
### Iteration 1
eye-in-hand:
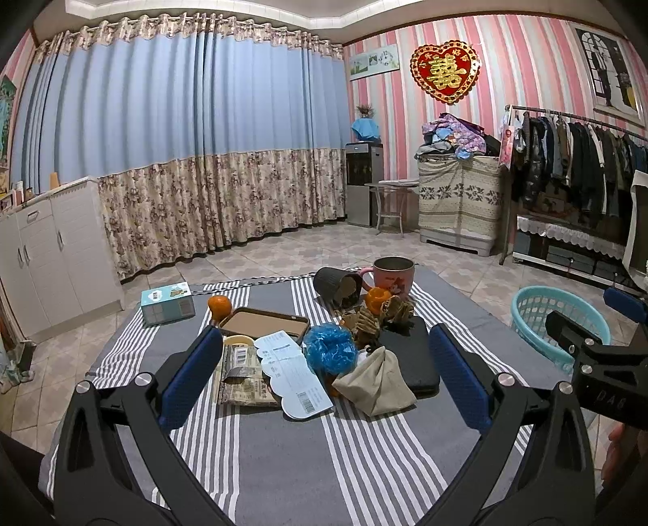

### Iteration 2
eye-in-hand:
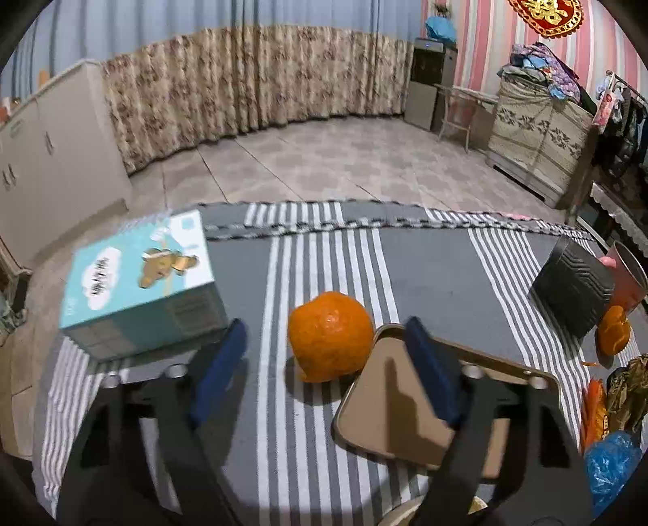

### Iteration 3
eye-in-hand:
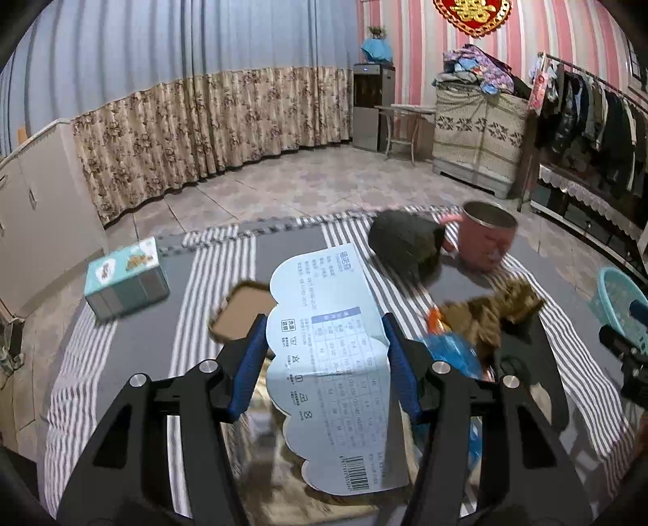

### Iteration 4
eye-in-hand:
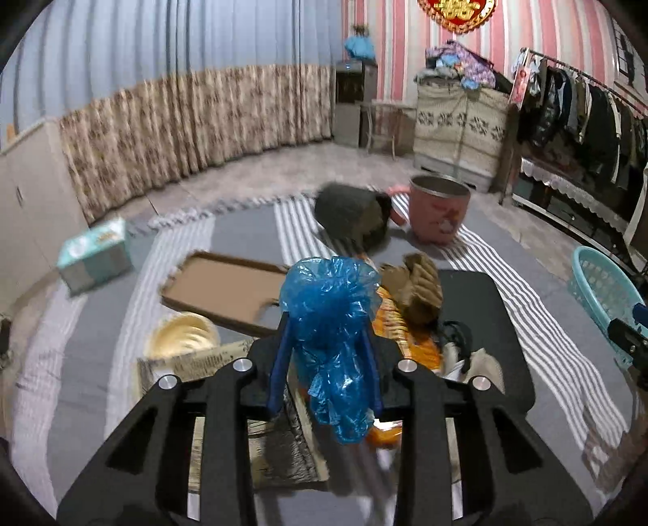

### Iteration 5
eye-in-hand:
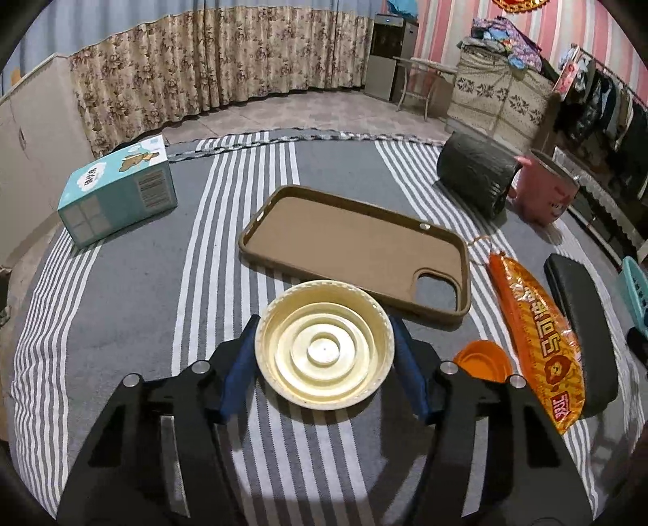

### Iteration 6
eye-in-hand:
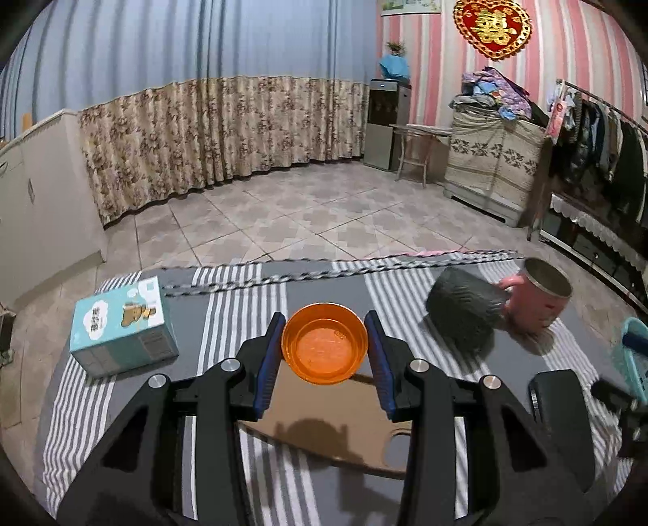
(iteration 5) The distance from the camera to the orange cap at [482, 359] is 11.3 cm.
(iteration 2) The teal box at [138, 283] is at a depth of 10.7 cm.
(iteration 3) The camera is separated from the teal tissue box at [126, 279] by 20.8 cm.
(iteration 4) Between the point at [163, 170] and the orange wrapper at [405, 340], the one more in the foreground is the orange wrapper at [405, 340].
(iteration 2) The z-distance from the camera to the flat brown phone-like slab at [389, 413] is 10.8 cm.
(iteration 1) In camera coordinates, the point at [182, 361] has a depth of 7.7 cm.
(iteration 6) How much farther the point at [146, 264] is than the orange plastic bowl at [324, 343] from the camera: 95.4 cm.
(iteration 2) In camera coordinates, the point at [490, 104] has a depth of 156.1 cm.
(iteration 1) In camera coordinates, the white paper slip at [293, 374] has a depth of 26.4 cm.
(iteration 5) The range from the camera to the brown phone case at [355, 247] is 16.1 cm.
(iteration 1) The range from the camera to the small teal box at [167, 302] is 39.6 cm.
